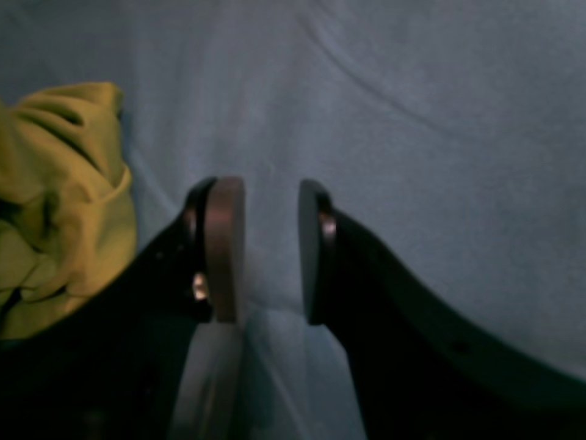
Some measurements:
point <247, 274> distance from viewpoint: 175 mm
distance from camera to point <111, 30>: 251 mm
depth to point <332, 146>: 176 mm
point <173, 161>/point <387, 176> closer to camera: point <387, 176>
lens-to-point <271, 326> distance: 166 mm
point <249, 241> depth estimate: 178 mm
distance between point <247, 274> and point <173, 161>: 88 mm
